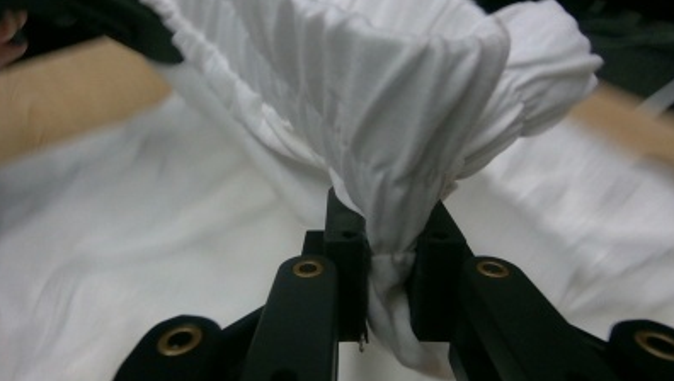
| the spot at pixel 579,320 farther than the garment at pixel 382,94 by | 15.5 centimeters |
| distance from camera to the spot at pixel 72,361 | 21.3 centimeters |
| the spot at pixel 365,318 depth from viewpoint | 8.2 centimeters |
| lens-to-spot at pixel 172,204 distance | 29.1 centimeters |
